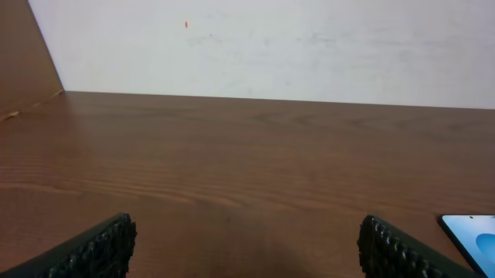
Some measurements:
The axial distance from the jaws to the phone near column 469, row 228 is 13.9 centimeters.
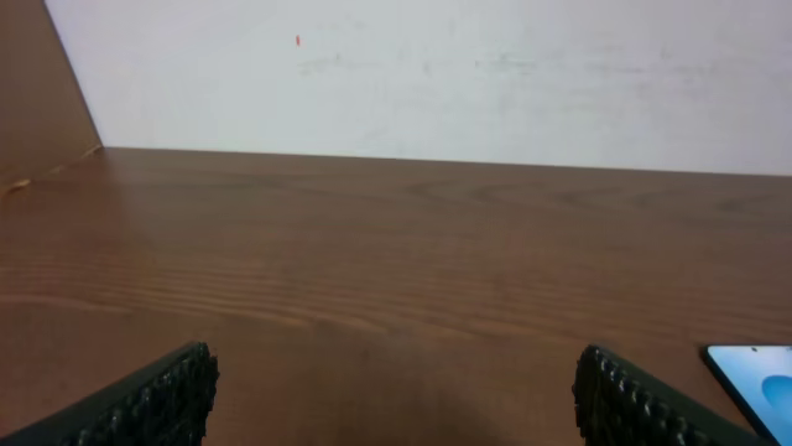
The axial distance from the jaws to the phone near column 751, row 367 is 13.9 centimeters.
